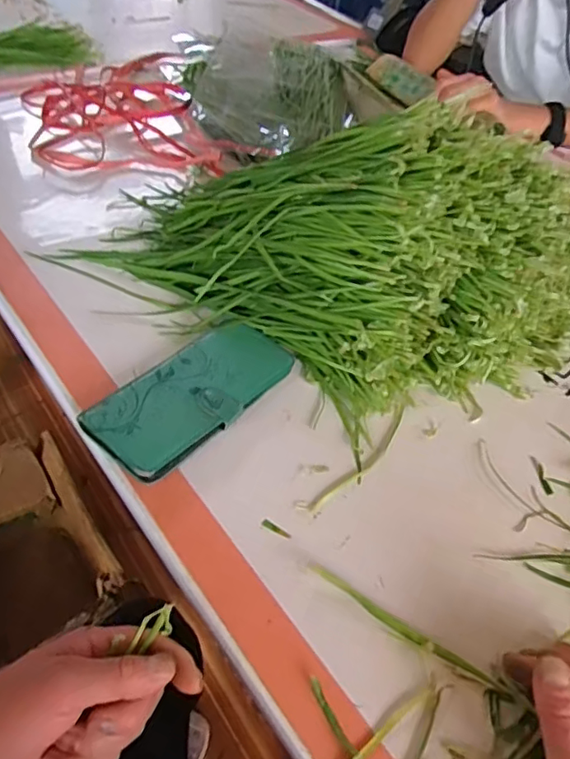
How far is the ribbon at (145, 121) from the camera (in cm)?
74.7
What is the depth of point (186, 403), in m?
0.439
